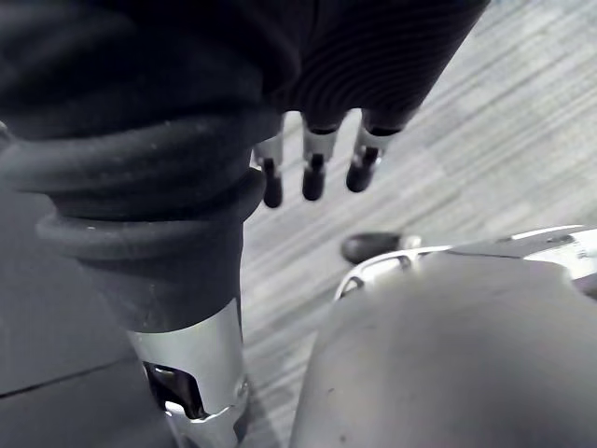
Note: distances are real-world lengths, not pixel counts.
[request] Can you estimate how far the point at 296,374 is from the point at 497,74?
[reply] about 68.7 cm
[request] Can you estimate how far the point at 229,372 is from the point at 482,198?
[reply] about 55.2 cm
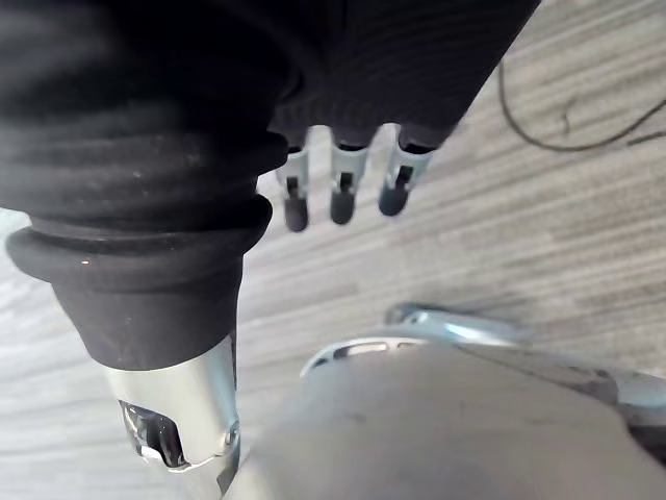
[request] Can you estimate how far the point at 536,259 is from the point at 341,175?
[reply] about 43.3 cm
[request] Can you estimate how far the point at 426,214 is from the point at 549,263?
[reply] about 19.2 cm
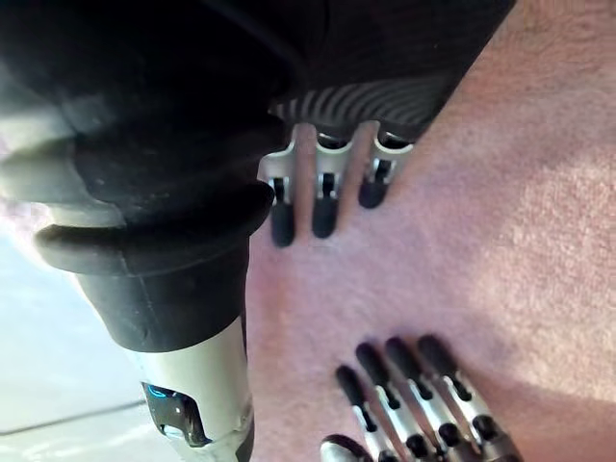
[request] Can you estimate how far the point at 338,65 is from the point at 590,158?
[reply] about 18.0 cm
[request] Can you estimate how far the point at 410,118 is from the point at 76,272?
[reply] about 10.2 cm
